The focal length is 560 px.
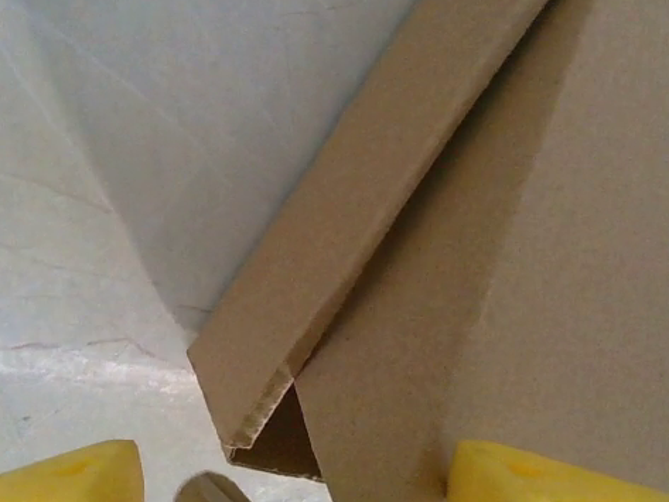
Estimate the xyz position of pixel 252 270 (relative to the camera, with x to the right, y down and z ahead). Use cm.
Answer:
(-2.2, 0.5, 14.5)

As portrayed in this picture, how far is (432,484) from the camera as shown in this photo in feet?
0.319

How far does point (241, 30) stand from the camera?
128 millimetres

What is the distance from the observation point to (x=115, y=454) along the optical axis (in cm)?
7.9

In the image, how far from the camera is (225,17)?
0.126m

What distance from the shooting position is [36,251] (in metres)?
0.125

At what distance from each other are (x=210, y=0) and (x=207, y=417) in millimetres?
116

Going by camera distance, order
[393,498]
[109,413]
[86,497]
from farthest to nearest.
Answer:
1. [109,413]
2. [393,498]
3. [86,497]

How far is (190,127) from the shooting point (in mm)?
131

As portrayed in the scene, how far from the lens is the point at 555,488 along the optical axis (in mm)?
73

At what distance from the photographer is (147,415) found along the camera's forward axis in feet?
0.511

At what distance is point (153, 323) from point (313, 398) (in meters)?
0.056

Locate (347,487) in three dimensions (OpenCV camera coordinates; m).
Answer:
(0.002, 0.043, 0.101)

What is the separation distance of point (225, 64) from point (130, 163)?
1.27 inches

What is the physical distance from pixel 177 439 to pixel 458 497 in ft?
0.343

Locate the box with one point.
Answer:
[555, 273]

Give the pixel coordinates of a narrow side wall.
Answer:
[384, 188]

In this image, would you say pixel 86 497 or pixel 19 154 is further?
pixel 19 154
